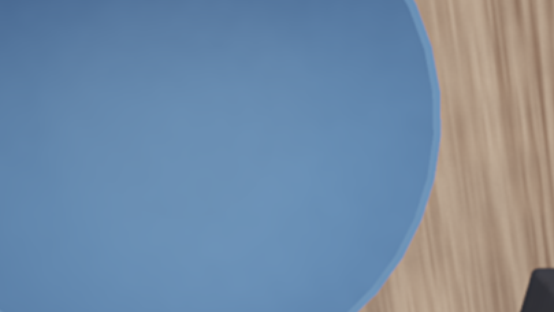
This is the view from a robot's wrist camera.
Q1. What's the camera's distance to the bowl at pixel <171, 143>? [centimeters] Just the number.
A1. 22.8

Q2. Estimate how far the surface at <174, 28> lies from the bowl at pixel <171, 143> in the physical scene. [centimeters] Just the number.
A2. 4.8

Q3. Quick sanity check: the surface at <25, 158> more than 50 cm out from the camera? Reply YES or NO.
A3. NO

